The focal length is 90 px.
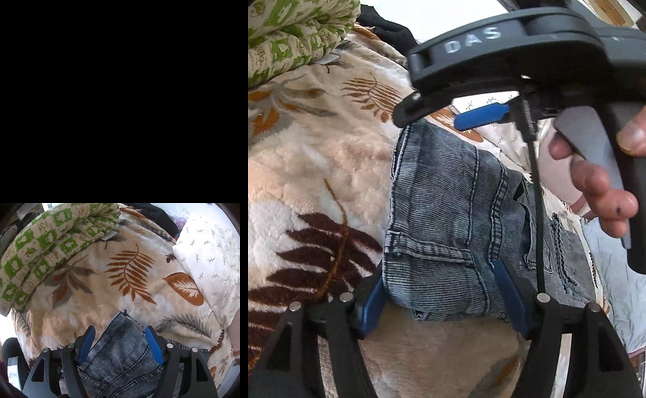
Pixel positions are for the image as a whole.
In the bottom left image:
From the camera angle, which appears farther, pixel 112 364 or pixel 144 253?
pixel 144 253

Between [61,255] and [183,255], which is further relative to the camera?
[183,255]

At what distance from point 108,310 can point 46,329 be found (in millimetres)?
143

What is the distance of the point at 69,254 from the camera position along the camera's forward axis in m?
0.190

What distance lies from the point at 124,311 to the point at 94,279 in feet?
0.310

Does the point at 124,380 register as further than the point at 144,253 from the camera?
No

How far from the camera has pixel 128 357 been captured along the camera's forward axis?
0.109 meters

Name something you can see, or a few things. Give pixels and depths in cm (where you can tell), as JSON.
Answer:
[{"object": "green-checked quilt", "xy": [45, 245]}, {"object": "jeans", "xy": [123, 350], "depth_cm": 11.3}]

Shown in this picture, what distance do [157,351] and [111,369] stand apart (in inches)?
3.33

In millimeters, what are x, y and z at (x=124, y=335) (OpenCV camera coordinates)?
(8, 44, 121)

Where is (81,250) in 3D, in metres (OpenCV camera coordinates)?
(-0.105, -0.150, 0.215)

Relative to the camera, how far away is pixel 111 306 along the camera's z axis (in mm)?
178

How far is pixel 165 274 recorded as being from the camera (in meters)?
0.215

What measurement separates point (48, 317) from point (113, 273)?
17.7cm

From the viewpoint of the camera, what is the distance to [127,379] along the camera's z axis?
10.9 cm

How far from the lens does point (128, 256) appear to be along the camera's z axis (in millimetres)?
221

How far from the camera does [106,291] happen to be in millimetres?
186

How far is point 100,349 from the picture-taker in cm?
12.0
